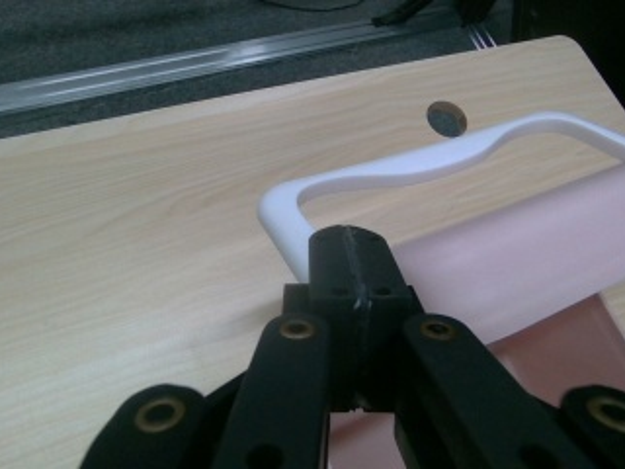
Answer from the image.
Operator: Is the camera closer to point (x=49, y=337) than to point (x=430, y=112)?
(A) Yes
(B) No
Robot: A
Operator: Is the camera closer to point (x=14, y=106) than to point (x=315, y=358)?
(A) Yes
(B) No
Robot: B
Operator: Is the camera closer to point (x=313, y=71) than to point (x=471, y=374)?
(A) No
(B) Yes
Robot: A
